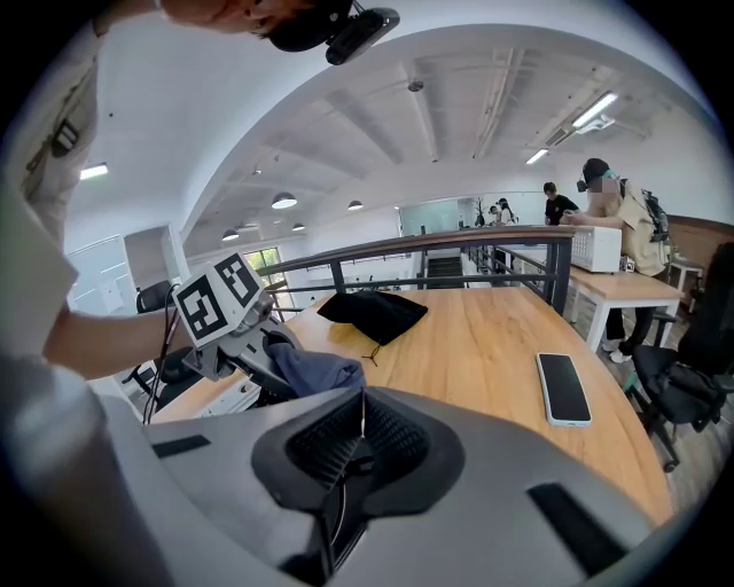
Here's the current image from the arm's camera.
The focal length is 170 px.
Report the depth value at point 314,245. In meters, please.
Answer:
About 6.670 meters.
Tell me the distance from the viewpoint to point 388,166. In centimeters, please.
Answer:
About 465.7 centimeters.
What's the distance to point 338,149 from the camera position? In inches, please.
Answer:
About 132.7 inches.
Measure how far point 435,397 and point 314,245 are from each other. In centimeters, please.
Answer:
About 721.0 centimeters.
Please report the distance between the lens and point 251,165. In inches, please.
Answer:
About 105.0 inches.
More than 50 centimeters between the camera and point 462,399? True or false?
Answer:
False.
